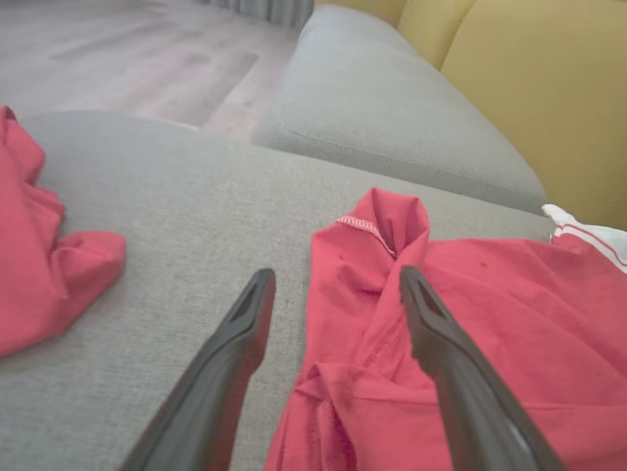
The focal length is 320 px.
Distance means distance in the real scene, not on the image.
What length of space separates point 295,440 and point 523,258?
0.220 metres

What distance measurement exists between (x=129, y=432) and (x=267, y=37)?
9.835 feet

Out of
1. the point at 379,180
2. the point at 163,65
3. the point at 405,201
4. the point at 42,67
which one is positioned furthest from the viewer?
the point at 163,65

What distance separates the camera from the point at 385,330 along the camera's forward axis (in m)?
0.166

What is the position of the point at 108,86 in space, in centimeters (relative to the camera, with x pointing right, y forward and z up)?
(-78.2, 127.0, 57.2)

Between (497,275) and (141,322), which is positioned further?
(497,275)

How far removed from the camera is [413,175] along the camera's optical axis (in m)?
0.528

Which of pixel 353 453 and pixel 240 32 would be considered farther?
pixel 240 32

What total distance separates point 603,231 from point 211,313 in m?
0.370

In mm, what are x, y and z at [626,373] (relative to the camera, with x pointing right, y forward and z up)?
(207, 186, -91)

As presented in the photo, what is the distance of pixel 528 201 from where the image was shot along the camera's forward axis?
550 millimetres

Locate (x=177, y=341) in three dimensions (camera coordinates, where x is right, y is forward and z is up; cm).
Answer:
(-6.8, 16.2, -5.3)

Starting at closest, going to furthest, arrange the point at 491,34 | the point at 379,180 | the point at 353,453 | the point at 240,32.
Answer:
1. the point at 353,453
2. the point at 379,180
3. the point at 491,34
4. the point at 240,32

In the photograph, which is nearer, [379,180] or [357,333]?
[357,333]

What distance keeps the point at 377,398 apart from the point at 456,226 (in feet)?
0.710

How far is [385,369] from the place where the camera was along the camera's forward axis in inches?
6.21

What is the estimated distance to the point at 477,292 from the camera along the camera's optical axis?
20.0 cm

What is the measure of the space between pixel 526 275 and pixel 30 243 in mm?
309

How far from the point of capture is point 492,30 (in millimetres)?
1010

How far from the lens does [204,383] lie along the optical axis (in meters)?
0.066

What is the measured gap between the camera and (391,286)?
0.184 meters

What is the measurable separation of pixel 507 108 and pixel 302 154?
0.665 m

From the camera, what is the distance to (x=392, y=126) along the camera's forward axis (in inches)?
21.82
